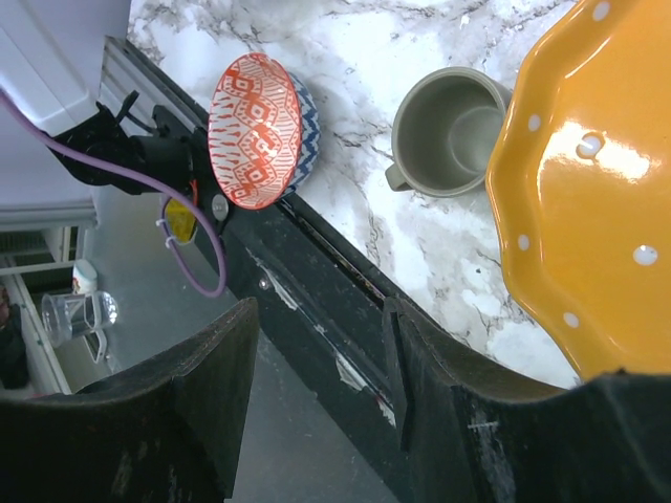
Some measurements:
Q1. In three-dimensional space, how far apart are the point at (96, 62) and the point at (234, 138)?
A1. 42.1 centimeters

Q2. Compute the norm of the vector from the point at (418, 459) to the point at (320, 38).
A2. 32.7 centimeters

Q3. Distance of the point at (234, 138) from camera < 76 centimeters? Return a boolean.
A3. true

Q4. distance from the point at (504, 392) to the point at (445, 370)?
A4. 1.7 centimeters

